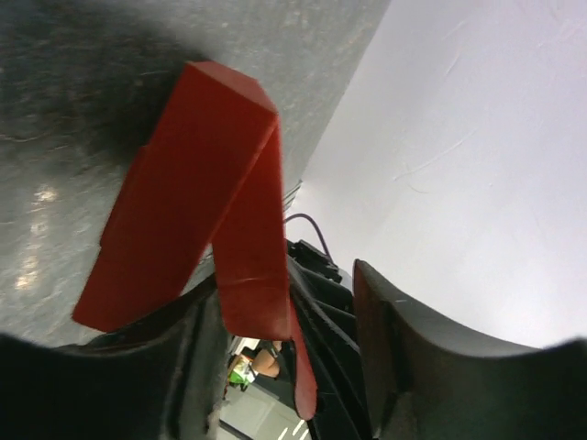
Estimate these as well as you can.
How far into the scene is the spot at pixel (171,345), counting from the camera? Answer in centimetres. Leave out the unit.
6.8
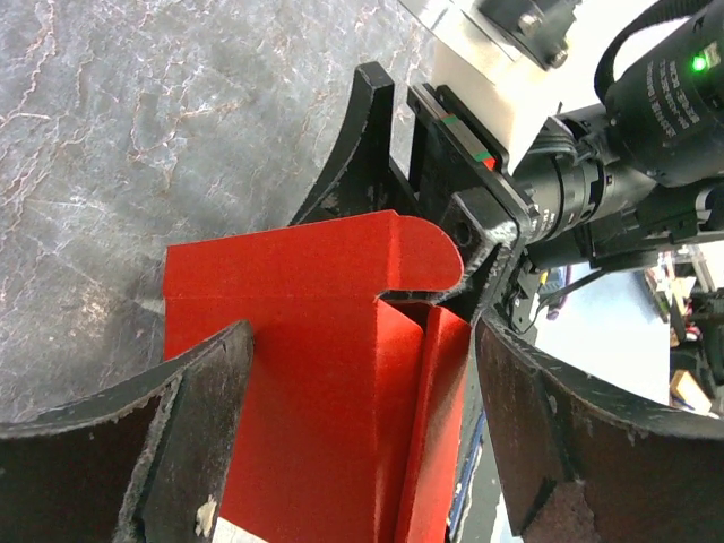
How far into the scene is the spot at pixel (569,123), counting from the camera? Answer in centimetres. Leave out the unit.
20.1
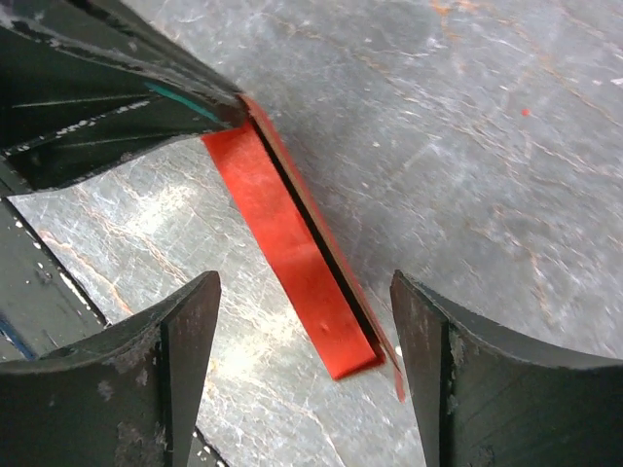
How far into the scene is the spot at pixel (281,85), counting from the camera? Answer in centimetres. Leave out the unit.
23.7
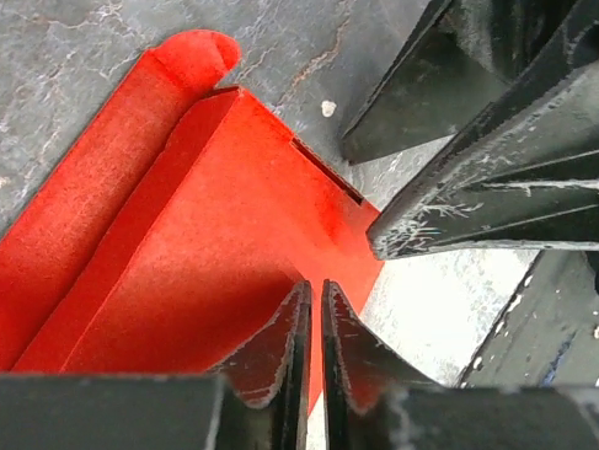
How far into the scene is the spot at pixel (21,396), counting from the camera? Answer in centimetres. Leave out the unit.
3.4
